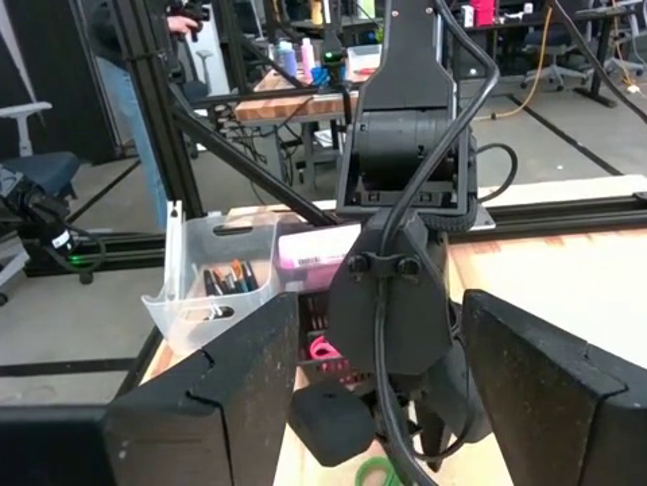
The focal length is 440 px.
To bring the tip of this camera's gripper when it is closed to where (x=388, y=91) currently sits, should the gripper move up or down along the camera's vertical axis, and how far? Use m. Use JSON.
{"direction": "up", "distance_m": 0.114}

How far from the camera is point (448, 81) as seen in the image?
0.266 meters

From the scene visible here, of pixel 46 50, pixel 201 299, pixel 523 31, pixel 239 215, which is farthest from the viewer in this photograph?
pixel 523 31

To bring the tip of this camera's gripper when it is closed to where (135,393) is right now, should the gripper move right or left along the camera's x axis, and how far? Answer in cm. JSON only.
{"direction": "left", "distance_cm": 4.3}

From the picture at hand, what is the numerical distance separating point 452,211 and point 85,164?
434.9cm

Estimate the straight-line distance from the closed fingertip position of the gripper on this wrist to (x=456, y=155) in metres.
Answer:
0.171

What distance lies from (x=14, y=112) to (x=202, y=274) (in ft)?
8.124

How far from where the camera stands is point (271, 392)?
0.267 feet

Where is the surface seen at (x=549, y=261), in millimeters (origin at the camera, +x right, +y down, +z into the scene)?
(306, 24, 576)

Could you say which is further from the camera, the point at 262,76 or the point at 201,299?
the point at 262,76

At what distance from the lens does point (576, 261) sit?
22.38 inches

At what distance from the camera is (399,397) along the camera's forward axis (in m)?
0.283

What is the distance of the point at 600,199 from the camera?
0.663m

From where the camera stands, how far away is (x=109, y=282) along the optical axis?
233.2 centimetres

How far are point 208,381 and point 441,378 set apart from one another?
0.220m

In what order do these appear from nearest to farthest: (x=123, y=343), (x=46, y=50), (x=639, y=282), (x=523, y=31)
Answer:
(x=639, y=282) < (x=123, y=343) < (x=46, y=50) < (x=523, y=31)

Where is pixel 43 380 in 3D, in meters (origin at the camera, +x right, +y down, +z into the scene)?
(-1.088, 0.533, 1.764)

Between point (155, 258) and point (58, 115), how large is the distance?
12.017 ft

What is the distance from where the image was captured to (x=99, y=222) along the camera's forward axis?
294.4 centimetres

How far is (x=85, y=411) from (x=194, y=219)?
61.6 cm

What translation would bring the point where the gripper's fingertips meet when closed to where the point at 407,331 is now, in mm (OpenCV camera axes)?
(23, 24, 96)

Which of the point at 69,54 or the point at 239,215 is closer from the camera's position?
the point at 239,215

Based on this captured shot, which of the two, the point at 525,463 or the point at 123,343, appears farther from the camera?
the point at 123,343

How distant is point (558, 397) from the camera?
0.065m

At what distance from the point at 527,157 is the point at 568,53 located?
2.153m

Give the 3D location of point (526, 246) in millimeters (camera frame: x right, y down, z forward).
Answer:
(291, 5, 612)

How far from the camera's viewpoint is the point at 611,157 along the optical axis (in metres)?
2.662
